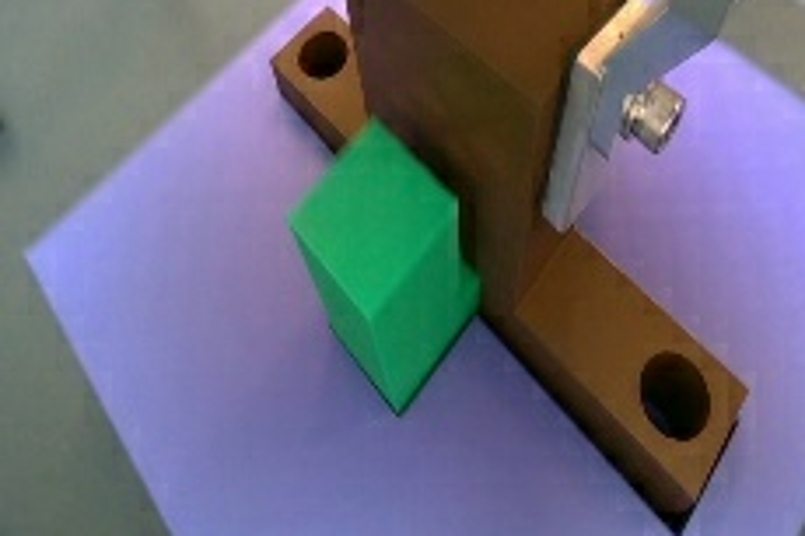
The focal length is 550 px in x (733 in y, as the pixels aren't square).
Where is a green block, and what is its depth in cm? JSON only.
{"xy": [379, 236], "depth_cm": 13.1}
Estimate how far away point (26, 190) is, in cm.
27.6
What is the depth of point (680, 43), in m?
0.100
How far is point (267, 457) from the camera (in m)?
0.165
